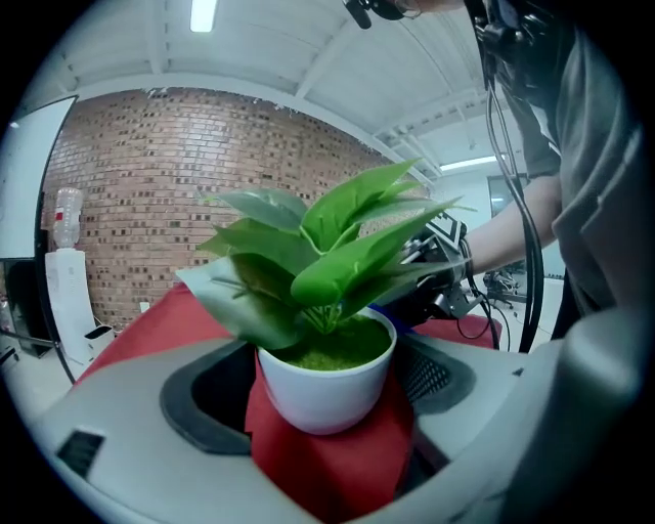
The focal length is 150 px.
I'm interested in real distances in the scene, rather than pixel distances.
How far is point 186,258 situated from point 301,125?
74.48 inches

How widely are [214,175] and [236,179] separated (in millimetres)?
211

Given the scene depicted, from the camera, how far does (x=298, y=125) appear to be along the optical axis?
1.50 m

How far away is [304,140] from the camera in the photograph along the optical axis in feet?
5.13

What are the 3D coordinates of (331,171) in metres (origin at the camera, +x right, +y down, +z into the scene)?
(0.040, -1.108, 1.799)

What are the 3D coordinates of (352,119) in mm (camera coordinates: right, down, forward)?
(406, -2314, 2031)

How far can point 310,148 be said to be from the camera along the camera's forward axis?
63.73 inches

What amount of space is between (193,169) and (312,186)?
1212 millimetres

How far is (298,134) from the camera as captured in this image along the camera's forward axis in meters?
1.51

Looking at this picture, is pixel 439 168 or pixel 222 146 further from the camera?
pixel 439 168

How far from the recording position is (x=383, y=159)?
2374 mm

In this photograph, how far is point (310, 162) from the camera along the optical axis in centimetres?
163.6

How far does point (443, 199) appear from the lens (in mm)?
3259

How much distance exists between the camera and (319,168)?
170.6 cm

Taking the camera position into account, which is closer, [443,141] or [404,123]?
[404,123]

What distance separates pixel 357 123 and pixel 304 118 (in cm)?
113.7

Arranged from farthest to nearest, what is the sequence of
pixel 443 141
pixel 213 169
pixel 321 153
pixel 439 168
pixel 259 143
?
pixel 439 168 > pixel 443 141 > pixel 321 153 > pixel 259 143 > pixel 213 169
